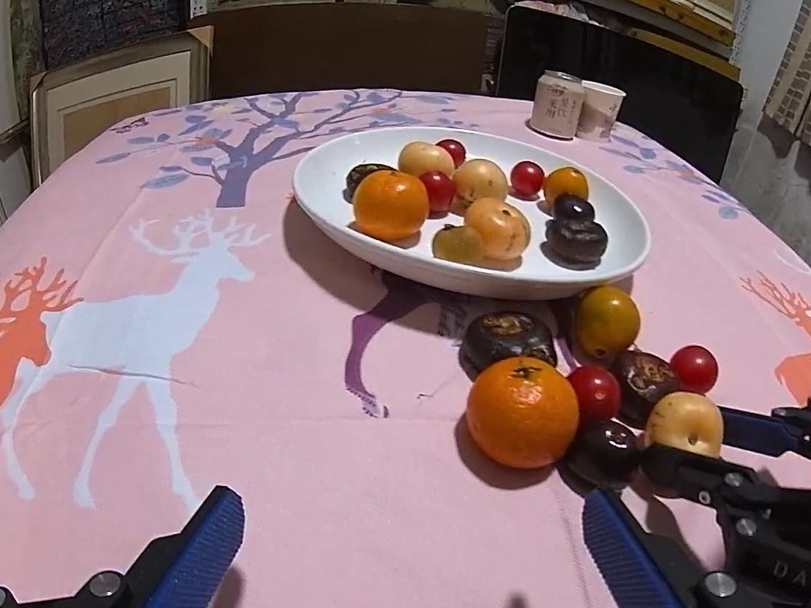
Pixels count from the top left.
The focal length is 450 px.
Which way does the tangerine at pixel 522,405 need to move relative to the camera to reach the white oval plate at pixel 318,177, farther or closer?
farther
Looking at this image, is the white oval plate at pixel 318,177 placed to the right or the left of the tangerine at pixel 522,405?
left
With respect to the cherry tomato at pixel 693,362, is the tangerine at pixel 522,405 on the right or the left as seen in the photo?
left
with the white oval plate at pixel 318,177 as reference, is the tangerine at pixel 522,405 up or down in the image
down
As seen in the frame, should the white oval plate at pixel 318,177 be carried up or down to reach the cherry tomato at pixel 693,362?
down
